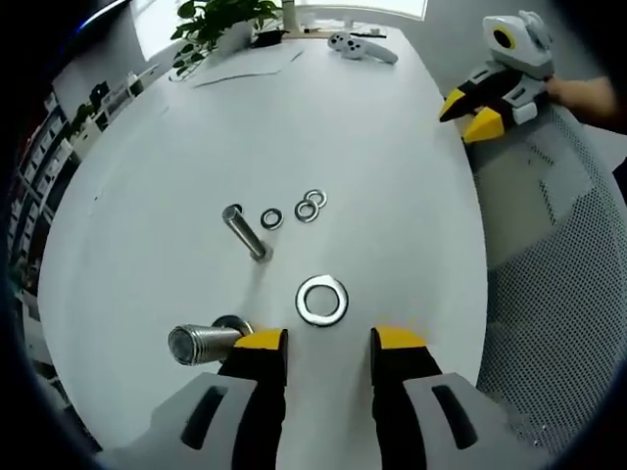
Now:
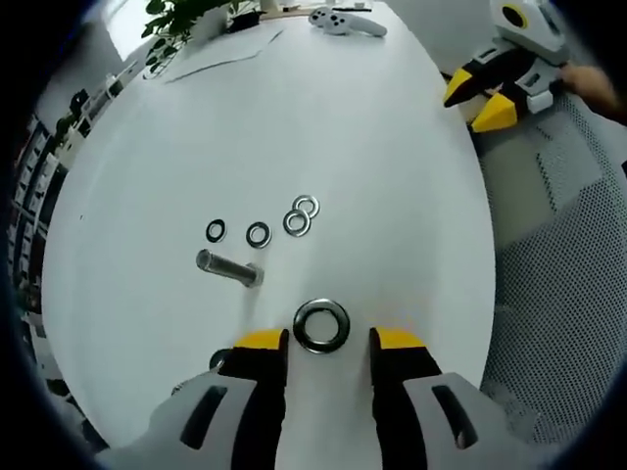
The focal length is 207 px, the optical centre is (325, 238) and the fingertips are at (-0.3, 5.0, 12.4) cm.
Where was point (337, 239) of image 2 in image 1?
[341, 227]
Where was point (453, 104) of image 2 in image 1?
[448, 119]
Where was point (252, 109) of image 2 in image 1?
[272, 117]
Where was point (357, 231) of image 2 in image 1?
[359, 222]
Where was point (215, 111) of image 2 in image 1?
[237, 116]
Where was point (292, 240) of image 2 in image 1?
[301, 225]
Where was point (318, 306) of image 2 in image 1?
[320, 283]
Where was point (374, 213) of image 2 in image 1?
[375, 209]
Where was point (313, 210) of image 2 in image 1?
[322, 201]
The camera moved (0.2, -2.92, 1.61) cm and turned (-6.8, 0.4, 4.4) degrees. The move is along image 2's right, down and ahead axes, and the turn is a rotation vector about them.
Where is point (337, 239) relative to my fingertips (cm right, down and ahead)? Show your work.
Same point in image 1: (341, 227)
Lens distortion: small
Corrected for the turn = (341, 227) rotated by (6.8, -0.4, -4.4) degrees = (338, 201)
Disparity in y = 201 - 239 = -38 px
Pixels from centre = 201 - 238 = -37 px
Depth = (focal length · move down - pixels from centre · move ahead) / disparity = (207 · (-2.92) - (-37) · 1.61) / (-38) = (-604.44 - (-59.57)) / (-38) = -544.87 / (-38) = 14.3 cm
Right of the camera = (x - centre x) · depth / focal length = (337 - 325) · 14.3 / 207 = 0.8 cm
Down from the camera = (y - centre y) · depth / focal length = (239 - 238) · 14.3 / 207 = 0.1 cm
Offset = (right, down, depth) - fingertips = (0.8, 0.1, 14.3) - (-0.3, 5.0, 12.4) = (1.1, -4.9, 1.9) cm
Would the fingertips close on that exact spot? no
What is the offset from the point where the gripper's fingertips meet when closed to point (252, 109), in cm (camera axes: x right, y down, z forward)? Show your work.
Same point in image 1: (272, 117)
Lens distortion: too large to triangulate
Depth by eye ≈ 18.9 cm
Right of the camera ≈ -8.2 cm
Down from the camera ≈ -14.5 cm
Offset = (right, down, depth) - fingertips = (-8.2, -14.5, 18.9) - (-0.3, 5.0, 12.4) = (-7.9, -19.5, 6.5) cm
Would the fingertips close on that exact spot? no
